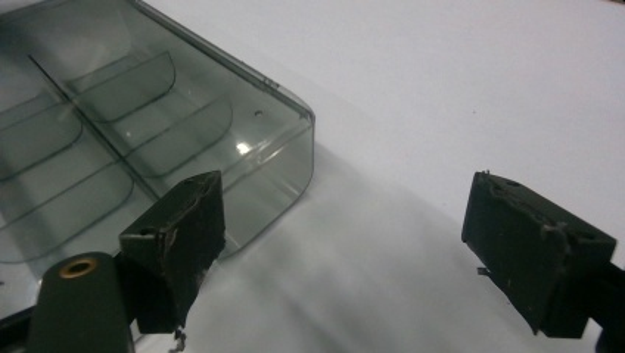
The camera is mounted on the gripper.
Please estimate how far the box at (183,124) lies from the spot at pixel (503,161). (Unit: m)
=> 0.183m
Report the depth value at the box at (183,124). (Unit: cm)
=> 19.1cm
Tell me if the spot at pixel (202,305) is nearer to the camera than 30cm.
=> yes
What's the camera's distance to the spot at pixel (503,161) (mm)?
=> 174mm
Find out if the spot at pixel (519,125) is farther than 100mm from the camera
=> yes
